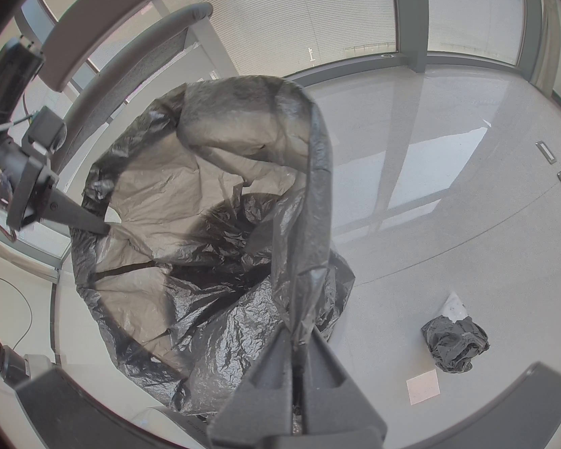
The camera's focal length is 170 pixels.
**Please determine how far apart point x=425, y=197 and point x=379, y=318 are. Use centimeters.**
~30.9 centimeters

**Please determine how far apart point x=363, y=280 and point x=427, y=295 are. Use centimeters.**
~14.2 centimeters

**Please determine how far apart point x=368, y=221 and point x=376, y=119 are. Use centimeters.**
~39.8 centimeters

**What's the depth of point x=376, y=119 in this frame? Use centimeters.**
~50.0 centimeters

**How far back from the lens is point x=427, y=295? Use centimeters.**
~26.6 centimeters

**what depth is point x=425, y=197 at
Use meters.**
~0.345 meters

